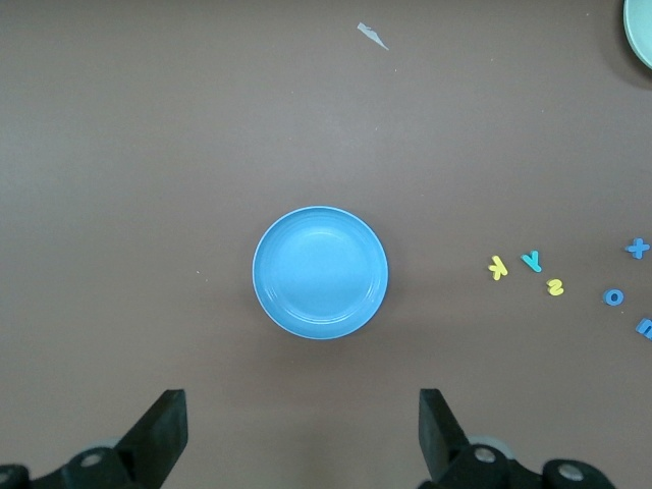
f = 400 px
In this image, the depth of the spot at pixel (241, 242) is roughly 59.9 cm.
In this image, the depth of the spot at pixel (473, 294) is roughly 59.4 cm.
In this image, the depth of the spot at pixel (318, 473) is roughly 64.1 cm.
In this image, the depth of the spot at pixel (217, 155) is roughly 58.3 cm.
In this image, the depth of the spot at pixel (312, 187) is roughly 58.4 cm.
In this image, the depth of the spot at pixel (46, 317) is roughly 62.8 cm.
